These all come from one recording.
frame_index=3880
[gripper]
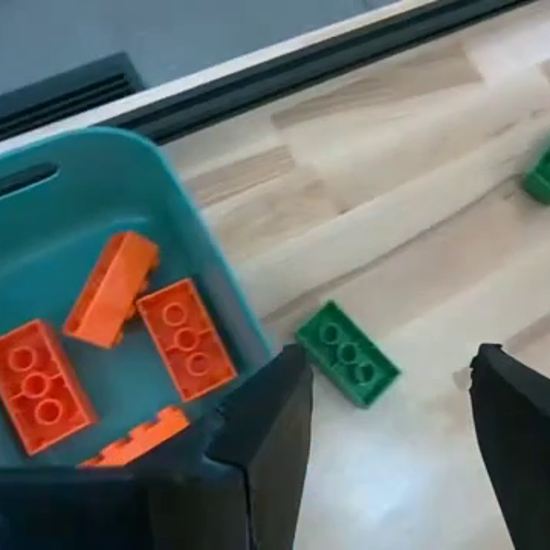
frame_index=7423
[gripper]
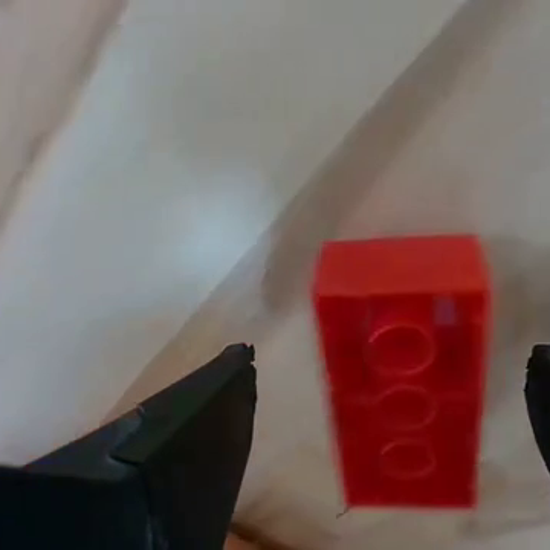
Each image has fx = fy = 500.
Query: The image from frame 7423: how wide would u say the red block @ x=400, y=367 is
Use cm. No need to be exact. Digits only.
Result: 3
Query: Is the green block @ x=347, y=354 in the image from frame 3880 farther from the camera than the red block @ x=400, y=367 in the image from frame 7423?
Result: yes
